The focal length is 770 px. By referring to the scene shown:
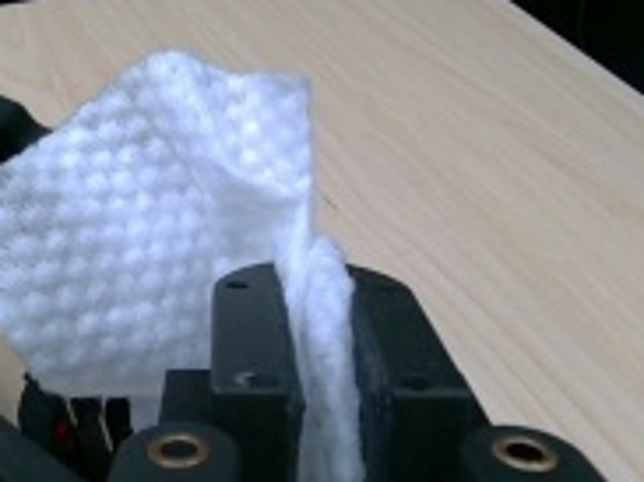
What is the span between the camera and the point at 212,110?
11.7cm

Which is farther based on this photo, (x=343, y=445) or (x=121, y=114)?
(x=121, y=114)

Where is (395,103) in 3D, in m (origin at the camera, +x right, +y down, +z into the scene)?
(0.041, -0.079, 0.456)

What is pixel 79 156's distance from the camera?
10.9 cm

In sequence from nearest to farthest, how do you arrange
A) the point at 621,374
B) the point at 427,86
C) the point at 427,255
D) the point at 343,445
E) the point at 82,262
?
the point at 343,445, the point at 82,262, the point at 621,374, the point at 427,255, the point at 427,86

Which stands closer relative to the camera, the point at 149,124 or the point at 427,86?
the point at 149,124

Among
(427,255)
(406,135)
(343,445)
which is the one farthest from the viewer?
(406,135)

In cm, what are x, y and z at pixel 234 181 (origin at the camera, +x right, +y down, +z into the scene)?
(-1.3, -0.9, 11.3)

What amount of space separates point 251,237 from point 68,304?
1.11 inches

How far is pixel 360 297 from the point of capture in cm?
9.4

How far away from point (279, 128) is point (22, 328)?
0.162ft

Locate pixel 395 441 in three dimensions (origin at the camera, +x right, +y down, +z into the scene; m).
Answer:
(0.007, 0.019, 0.074)

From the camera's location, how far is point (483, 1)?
22.52 inches

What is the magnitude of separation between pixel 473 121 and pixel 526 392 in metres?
0.188

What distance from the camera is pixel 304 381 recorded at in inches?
3.56

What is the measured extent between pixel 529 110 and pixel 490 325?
7.17 inches

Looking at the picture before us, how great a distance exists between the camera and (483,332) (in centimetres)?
34.1

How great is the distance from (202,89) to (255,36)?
14.87 inches

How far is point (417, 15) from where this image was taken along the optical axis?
53.9 cm

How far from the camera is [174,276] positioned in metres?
0.111

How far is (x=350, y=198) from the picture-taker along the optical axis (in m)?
0.386

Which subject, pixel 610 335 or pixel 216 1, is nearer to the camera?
pixel 610 335

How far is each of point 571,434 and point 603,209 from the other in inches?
5.97
